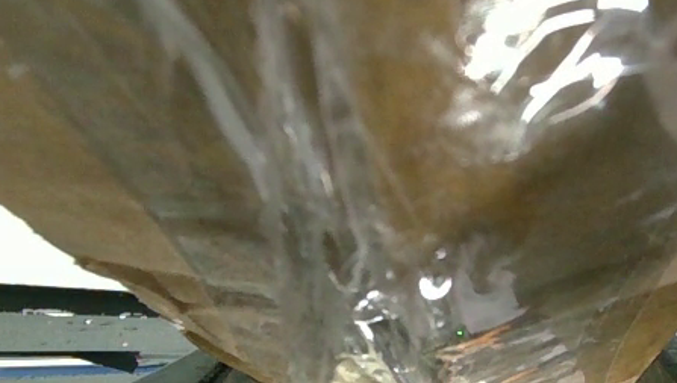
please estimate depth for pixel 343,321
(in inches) Estimated at 3.0 in.
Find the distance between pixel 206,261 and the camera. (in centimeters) It's about 7.1 cm away.
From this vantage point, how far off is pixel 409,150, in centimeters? Roughly 5.5 cm from the viewpoint.
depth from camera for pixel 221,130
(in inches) The depth is 2.2 in.
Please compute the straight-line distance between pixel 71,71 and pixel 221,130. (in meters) It comes to 0.011 m.
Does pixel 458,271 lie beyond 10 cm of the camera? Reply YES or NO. NO.
